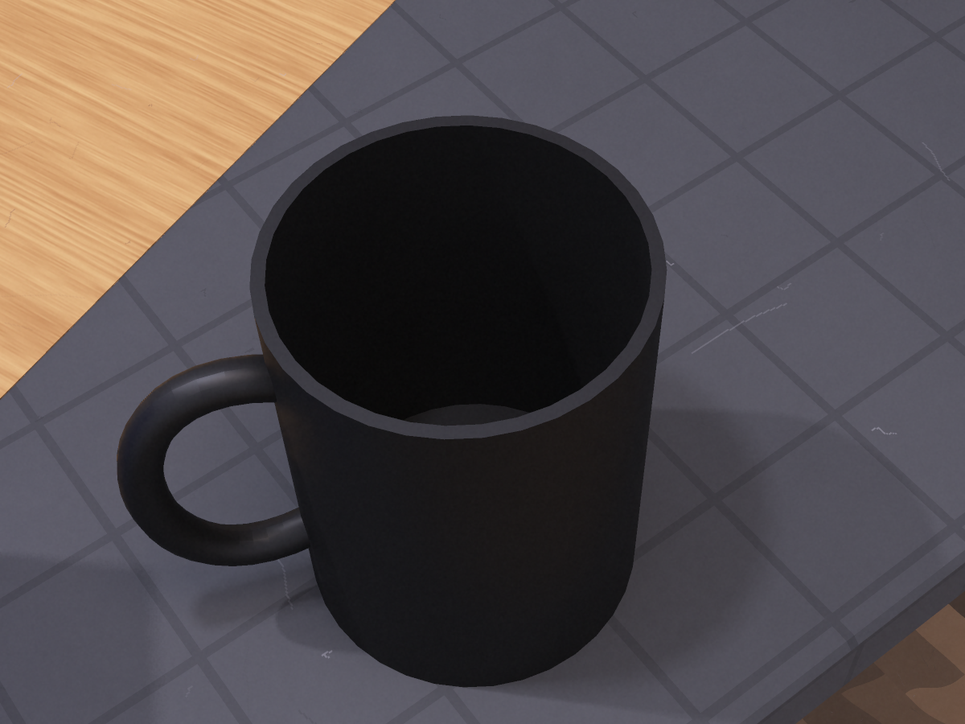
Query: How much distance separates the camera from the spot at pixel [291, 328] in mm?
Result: 338 millimetres
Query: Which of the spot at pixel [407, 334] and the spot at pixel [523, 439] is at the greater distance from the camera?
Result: the spot at pixel [407, 334]
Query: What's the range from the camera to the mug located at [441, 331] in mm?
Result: 388 millimetres
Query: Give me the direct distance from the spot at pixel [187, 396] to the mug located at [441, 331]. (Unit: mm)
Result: 94 millimetres
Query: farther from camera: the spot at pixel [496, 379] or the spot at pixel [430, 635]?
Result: the spot at pixel [496, 379]
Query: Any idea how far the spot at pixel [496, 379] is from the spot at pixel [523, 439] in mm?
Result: 119 millimetres
